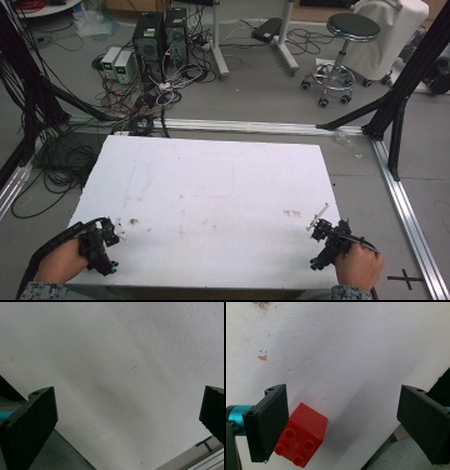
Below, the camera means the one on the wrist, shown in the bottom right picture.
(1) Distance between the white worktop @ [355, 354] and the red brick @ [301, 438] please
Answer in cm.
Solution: ~8.1 cm
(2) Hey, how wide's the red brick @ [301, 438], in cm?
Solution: ~2.8 cm
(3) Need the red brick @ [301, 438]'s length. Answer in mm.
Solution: ~45 mm
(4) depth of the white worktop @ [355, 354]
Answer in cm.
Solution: ~13.2 cm
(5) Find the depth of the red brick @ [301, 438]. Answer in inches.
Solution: ~4.4 in
